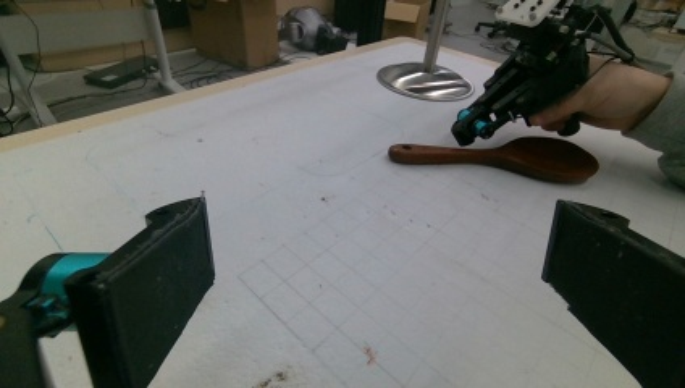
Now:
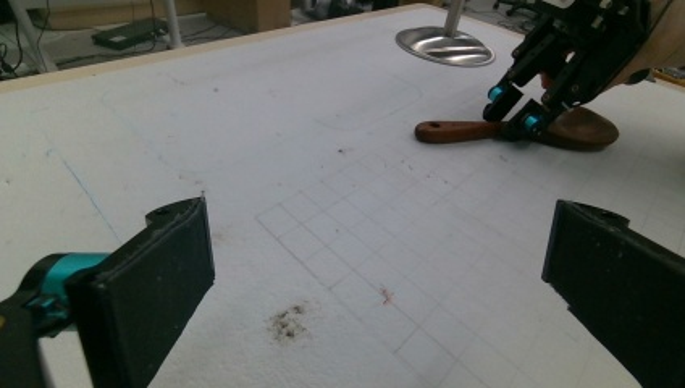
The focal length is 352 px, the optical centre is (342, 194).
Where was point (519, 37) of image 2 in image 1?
[494, 68]
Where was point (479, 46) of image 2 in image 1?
[458, 79]
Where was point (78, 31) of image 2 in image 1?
[70, 72]
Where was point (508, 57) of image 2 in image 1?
[482, 88]
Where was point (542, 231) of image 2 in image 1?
[525, 273]
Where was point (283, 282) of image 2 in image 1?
[266, 346]
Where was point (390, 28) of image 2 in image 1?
[371, 65]
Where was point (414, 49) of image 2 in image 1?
[395, 86]
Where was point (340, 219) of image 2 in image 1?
[323, 272]
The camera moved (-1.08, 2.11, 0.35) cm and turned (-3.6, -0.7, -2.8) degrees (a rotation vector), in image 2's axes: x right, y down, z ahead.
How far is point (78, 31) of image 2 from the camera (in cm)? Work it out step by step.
Match in image 1: (70, 72)
Lens distortion: small
Without the rotation = (70, 72) rotated by (3.6, 0.7, 2.8) degrees = (77, 35)
Parallax in y = 35 − 31 = 4 px, too small to triangulate
Estimated depth ≈ 197.5 cm
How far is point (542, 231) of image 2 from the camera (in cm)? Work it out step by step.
Match in image 1: (525, 273)
Lens distortion: small
Without the rotation = (525, 273) rotated by (3.6, 0.7, 2.8) degrees = (525, 259)
Parallax in y = 259 − 231 = 28 px
Pixels from centre = 259 − 194 = 65 px
Depth = (focal length × move down − pixels from centre × move ahead) ÷ parallax = (352 × 2.11 − 65 × 0.35) ÷ 28 = (742.72 − 22.75) ÷ 28 = 719.97 ÷ 28 = 25.7 cm
